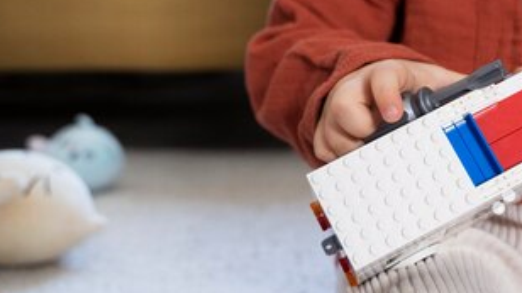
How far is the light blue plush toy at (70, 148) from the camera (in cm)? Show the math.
Endpoints: (35, 135), (111, 186)
True size: about 11.4 cm
Size in the image = sqrt((111 - 35)^2 + (186 - 135)^2) = 92 px
Focal length: about 1060 px
Distance from the camera = focal length * true size / size in the image = 1060 * 11.4 / 92 = 131.3 cm
